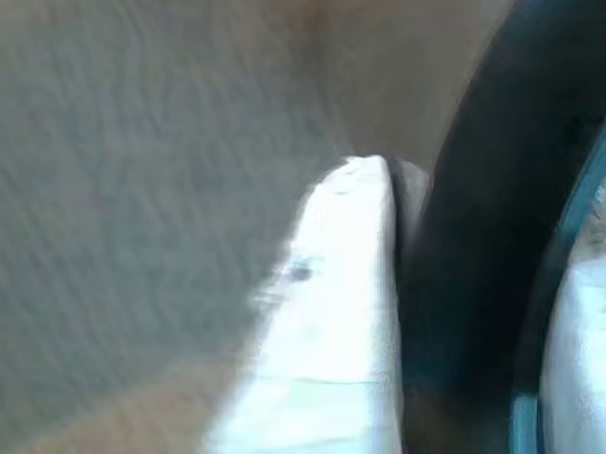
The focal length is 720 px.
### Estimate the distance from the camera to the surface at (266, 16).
about 14.9 in

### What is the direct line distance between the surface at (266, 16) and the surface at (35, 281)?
about 7.4 in

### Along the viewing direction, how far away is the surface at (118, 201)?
about 15.9 in

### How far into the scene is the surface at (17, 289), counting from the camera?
about 16.1 in

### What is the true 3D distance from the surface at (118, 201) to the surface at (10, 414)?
about 5.5 in

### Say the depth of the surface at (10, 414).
about 17.0 in

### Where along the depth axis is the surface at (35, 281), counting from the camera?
about 16.1 in

